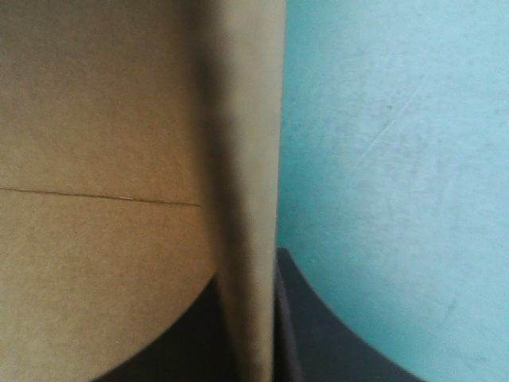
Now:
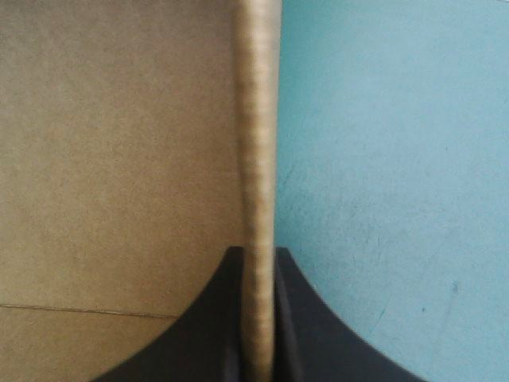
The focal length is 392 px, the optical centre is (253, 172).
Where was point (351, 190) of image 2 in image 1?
[379, 75]
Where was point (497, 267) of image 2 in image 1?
out of view
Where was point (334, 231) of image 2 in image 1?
[347, 153]
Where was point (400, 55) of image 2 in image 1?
out of view
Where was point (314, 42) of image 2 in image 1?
out of view
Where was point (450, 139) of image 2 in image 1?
out of view
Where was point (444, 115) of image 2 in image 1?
out of view
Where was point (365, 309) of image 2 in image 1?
[415, 301]
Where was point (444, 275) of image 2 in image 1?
out of view
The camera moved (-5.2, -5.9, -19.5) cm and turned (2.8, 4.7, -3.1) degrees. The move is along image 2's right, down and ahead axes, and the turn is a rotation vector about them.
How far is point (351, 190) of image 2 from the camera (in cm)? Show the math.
Same point in image 1: (379, 75)
Lens distortion: small
Without the rotation = (379, 75) rotated by (-2.8, -4.7, 3.1) degrees = (348, 103)
Disparity in y = 103 - 190 = -87 px
Pixels from centre = 103 - 172 = -69 px
Depth = (focal length * move down - pixels from centre * move ahead) / disparity = (392 * (-5.9) - (-69) * (-19.5)) / (-87) = (-2312.8 - 1345.5) / (-87) = -3658.3 / (-87) = 42.0 cm
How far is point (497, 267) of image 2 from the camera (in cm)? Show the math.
Same point in image 1: out of view, so can't triangulate
Estimated depth ~ 38.0 cm
